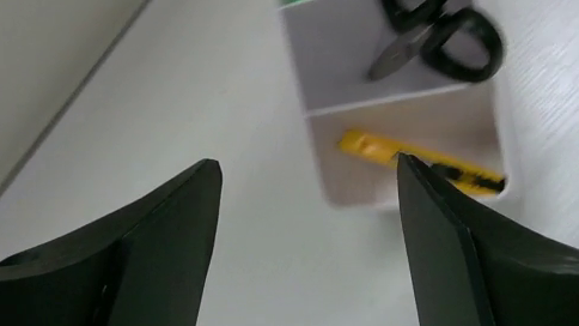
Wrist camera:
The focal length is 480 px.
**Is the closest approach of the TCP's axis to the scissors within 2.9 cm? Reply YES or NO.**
NO

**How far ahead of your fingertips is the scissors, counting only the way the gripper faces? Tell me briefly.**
The scissors: 7.6 cm.

